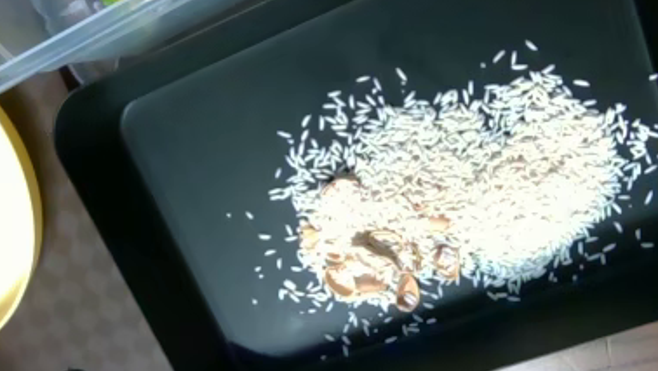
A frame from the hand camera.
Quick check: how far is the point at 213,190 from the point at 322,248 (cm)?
6.3 centimeters

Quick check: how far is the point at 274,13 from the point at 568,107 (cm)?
14.1 centimeters

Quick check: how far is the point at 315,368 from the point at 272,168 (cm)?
11.3 centimeters

